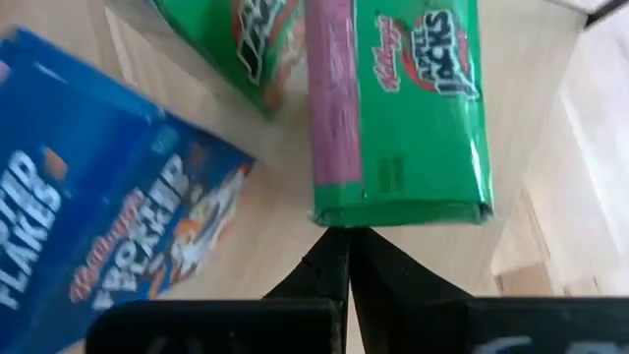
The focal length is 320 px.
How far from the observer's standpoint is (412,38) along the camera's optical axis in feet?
0.255

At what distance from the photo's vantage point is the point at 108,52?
9.65 inches

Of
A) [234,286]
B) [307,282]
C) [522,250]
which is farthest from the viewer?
[522,250]

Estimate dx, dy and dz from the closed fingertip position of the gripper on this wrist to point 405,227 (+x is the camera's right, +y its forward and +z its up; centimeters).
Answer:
(3.9, 8.0, -1.1)

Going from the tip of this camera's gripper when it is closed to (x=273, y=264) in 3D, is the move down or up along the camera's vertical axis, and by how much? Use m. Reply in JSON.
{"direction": "down", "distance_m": 0.033}

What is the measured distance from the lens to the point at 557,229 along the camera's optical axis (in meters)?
0.233

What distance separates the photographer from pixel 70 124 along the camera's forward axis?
0.068 m

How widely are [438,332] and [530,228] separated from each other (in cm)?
23.6

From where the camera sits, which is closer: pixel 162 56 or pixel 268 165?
pixel 268 165

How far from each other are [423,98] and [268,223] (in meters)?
0.135

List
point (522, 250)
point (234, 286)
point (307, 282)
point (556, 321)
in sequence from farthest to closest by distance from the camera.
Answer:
point (522, 250), point (234, 286), point (307, 282), point (556, 321)

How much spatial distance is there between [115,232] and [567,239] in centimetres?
28.0

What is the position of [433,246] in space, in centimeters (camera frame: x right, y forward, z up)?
(6.6, 18.8, -4.1)

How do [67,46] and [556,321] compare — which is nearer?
[556,321]

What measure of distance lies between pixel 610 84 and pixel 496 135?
0.422 feet

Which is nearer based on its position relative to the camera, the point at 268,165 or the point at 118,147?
the point at 118,147

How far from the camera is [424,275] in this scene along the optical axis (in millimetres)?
67

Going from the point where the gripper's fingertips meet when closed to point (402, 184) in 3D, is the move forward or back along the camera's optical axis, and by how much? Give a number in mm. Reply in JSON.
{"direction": "back", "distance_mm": 33}

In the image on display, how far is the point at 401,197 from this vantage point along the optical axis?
0.076m

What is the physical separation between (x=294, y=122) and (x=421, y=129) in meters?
0.125

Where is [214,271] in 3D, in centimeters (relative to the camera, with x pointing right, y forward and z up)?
(-6.4, 18.9, -5.6)

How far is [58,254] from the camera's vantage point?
0.071 m

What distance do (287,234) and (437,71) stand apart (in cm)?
13.6

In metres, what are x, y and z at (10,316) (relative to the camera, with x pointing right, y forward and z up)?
(-0.067, 0.069, -0.030)

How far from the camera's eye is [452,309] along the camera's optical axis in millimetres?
39

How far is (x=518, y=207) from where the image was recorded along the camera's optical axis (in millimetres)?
234

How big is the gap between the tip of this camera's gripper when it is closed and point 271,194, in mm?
91
